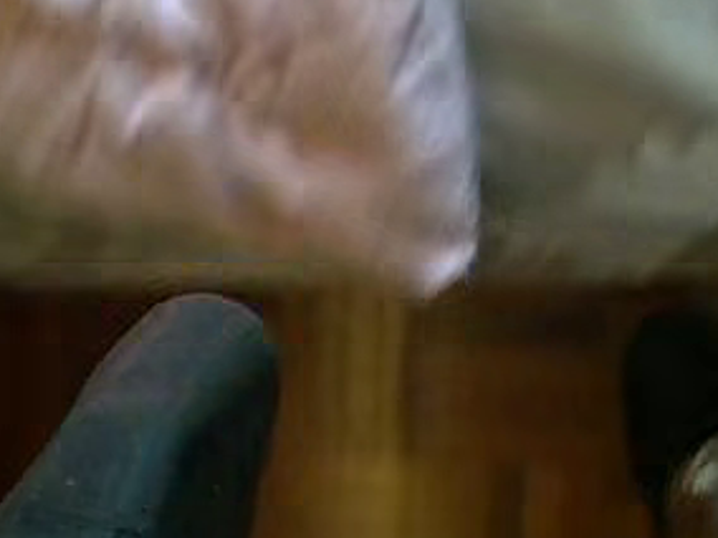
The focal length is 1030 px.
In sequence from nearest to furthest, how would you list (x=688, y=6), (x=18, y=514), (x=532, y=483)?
1. (x=18, y=514)
2. (x=688, y=6)
3. (x=532, y=483)

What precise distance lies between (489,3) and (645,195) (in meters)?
0.08

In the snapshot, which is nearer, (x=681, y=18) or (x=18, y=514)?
(x=18, y=514)

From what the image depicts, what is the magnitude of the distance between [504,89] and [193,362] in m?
0.18

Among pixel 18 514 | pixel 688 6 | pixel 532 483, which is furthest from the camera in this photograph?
pixel 532 483

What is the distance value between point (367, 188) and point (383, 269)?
0.072 ft

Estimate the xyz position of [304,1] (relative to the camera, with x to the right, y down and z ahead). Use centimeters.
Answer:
(-1.2, -6.1, 23.5)

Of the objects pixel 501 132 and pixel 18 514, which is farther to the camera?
pixel 501 132

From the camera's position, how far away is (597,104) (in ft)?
0.82

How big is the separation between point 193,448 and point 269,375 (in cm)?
2.7

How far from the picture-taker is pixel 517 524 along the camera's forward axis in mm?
672

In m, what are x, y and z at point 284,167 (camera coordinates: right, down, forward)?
(-0.018, -0.025, 0.253)

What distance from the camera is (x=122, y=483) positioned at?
0.07 meters

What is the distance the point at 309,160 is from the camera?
25.0 centimetres

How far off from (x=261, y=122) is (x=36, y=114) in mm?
63

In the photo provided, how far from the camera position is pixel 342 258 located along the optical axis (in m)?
0.26

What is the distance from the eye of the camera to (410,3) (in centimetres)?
22.9

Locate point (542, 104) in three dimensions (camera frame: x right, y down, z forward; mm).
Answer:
(46, -41, 253)

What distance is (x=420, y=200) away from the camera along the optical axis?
9.71 inches

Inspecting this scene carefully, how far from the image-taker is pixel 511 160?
270mm

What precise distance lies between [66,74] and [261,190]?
0.183 feet

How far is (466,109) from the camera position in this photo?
24.2 centimetres

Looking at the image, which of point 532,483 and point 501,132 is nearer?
point 501,132
